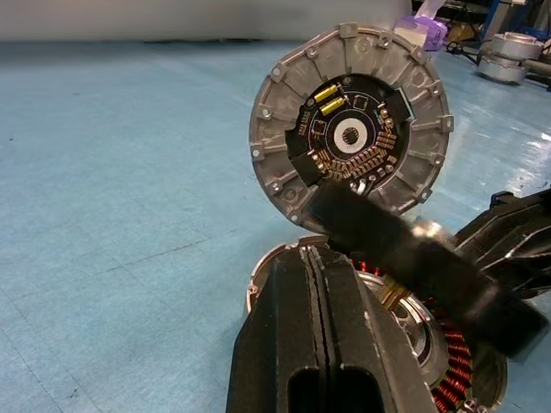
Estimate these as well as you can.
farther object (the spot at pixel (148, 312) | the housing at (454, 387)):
spot at pixel (148, 312)
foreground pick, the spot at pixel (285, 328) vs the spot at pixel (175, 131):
spot at pixel (285, 328)
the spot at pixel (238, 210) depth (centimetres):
24.2
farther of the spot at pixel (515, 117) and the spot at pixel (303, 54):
spot at pixel (515, 117)
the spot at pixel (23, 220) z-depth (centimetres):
20.1
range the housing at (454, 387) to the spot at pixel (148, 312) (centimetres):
12.1
